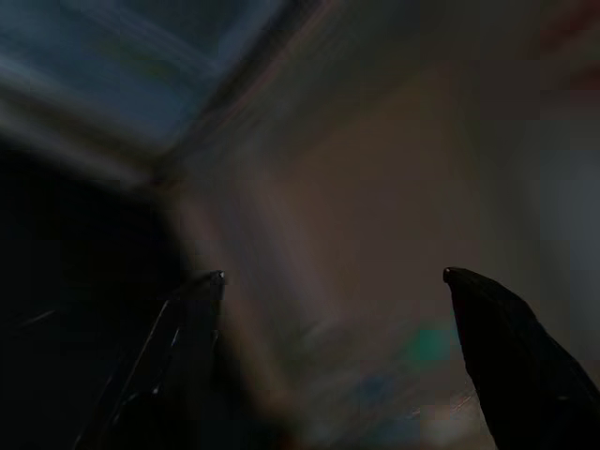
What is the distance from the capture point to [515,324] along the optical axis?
7.7 centimetres

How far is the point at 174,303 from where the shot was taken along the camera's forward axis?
0.084 meters

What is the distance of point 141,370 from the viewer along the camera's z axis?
0.216ft

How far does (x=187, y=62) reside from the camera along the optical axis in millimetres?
493

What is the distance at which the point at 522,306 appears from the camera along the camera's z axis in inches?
3.28

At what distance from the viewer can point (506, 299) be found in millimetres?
85

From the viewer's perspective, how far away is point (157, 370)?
0.224 ft

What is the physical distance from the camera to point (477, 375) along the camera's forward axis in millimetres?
90

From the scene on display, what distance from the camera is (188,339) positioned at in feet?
0.252
